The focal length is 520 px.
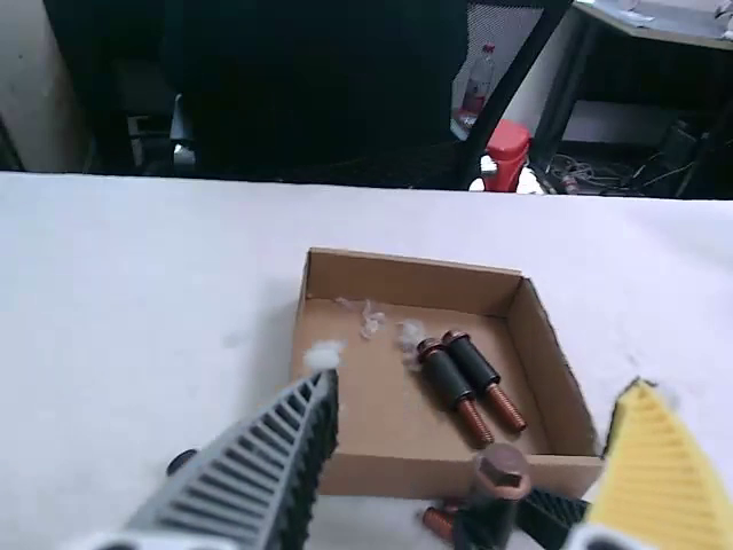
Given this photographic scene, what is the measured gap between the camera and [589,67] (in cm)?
189.5

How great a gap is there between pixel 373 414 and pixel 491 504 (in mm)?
139

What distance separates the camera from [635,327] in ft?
1.36

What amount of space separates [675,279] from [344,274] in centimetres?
31.8

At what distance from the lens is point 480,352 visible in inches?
13.18

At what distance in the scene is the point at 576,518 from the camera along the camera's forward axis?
0.615ft

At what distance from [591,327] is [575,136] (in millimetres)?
1915

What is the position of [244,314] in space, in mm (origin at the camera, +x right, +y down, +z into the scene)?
(-86, 27, 365)

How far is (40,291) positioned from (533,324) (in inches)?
13.25

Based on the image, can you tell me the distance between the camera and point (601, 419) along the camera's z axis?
332mm

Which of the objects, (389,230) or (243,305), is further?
(389,230)

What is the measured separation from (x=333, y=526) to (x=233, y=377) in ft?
0.36

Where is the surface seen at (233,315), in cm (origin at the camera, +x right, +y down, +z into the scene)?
(-9.4, 2.8, 36.2)

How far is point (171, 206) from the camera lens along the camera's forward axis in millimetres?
464

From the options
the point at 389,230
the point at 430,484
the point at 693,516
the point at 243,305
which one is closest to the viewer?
the point at 693,516

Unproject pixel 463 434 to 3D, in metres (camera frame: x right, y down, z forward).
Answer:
(0.056, 0.092, 0.300)

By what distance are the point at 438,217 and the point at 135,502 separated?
0.37m

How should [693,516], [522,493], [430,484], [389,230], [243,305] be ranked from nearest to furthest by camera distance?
1. [693,516]
2. [522,493]
3. [430,484]
4. [243,305]
5. [389,230]

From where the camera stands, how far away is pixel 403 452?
0.25 m

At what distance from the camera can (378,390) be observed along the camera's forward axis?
1.050 feet

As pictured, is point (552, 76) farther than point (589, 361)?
Yes

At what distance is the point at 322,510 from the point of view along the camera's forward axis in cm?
25.5

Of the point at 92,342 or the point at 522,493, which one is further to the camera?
the point at 92,342
